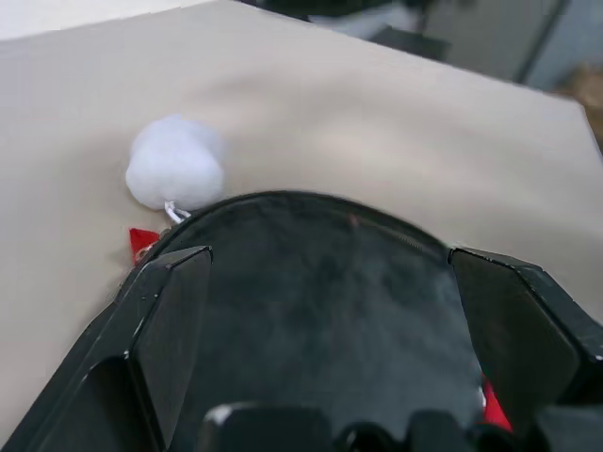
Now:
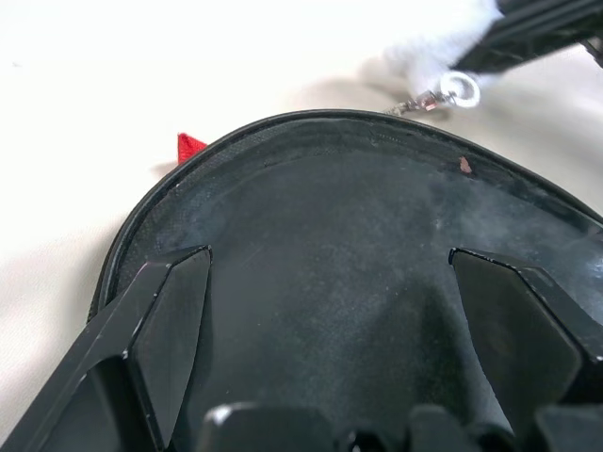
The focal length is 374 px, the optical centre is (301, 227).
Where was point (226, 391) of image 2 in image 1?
[211, 395]
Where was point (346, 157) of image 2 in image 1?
[269, 220]
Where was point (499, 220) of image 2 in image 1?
[383, 249]
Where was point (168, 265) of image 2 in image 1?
on the gripper
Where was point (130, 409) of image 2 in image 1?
on the gripper
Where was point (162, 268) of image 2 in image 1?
on the gripper
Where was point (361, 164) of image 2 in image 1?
[281, 223]
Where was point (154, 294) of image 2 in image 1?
on the gripper
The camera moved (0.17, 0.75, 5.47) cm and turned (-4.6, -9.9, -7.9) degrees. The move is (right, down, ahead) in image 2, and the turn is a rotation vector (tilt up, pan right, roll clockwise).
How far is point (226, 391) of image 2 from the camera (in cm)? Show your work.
Same point in image 1: (211, 395)
Lens distortion: small
Corrected for the turn = (211, 395) rotated by (4.6, 9.9, 7.9) degrees = (260, 347)
Disparity in y = 347 - 391 = -44 px
Pixels from centre = 347 - 227 = 120 px
Depth = (focal length * move down - pixels from centre * move ahead) / disparity = (374 * 0.75 - 120 * 5.47) / (-44) = (280.5 - 656.4) / (-44) = -375.9 / (-44) = 8.5 cm
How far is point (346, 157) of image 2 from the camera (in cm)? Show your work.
Same point in image 1: (269, 220)
Lens distortion: small
Corrected for the turn = (269, 220) rotated by (4.6, 9.9, 7.9) degrees = (337, 190)
Disparity in y = 190 - 157 = 33 px
Pixels from centre = 190 - 227 = -37 px
Depth = (focal length * move down - pixels from centre * move ahead) / disparity = (374 * 0.75 - (-37) * 5.47) / 33 = (280.5 - (-202.39)) / 33 = 482.89 / 33 = 14.6 cm
